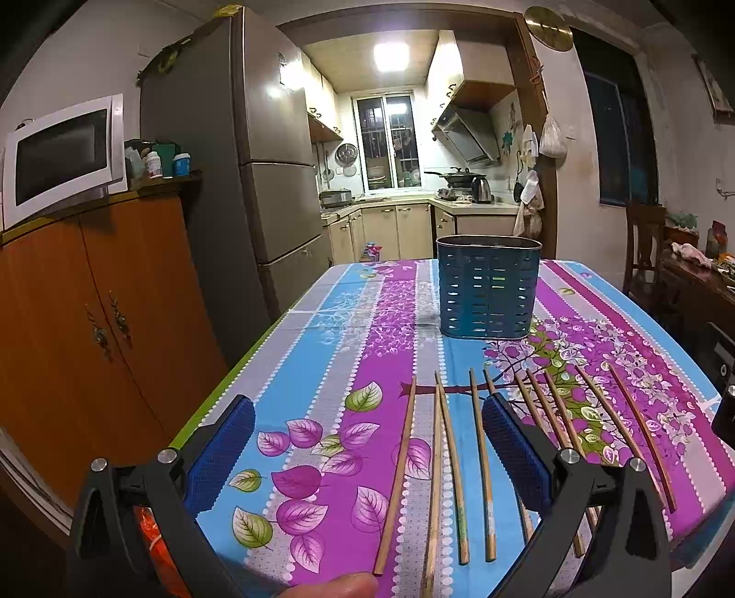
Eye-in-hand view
1. Let me know the depth of the spot at (250, 323).
1.0 m
2. Not the pixel distance, the real one: how far is the spot at (468, 115) from the spot at (510, 102)?
0.5 m
3. What's the depth of the spot at (270, 172) in this frame?
0.9 m
